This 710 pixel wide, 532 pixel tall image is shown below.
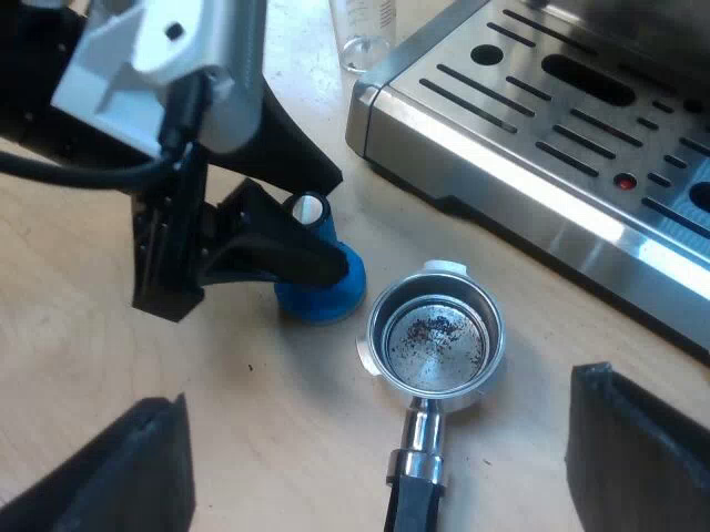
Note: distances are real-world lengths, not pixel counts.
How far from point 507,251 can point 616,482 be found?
0.302 meters

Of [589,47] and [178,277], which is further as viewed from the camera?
[589,47]

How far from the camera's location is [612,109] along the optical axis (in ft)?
1.207

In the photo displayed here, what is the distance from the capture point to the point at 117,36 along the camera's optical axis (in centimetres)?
24.7

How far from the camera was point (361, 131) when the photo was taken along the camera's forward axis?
1.326 feet

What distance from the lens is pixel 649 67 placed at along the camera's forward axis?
1.259ft

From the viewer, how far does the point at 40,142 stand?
262mm

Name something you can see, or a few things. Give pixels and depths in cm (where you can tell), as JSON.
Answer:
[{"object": "metal holder", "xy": [435, 338], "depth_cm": 30.9}, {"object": "measuring glass", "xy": [364, 28]}, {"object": "tamper", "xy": [334, 289], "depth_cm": 36.1}]

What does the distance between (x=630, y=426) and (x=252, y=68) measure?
18.1 centimetres

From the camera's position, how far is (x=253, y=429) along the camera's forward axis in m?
0.340

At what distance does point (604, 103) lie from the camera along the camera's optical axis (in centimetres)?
37.1

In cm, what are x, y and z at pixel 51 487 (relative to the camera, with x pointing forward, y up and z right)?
(7.5, -2.3, -3.5)

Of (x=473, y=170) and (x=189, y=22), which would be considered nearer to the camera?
(x=189, y=22)

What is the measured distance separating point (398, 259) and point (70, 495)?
0.324m

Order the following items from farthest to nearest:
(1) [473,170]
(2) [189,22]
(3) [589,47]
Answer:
1. (3) [589,47]
2. (1) [473,170]
3. (2) [189,22]

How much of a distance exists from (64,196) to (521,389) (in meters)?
0.307

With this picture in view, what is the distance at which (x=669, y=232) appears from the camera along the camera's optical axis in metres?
0.321

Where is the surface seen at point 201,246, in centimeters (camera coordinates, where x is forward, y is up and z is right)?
(27.0, 1.3, -6.5)
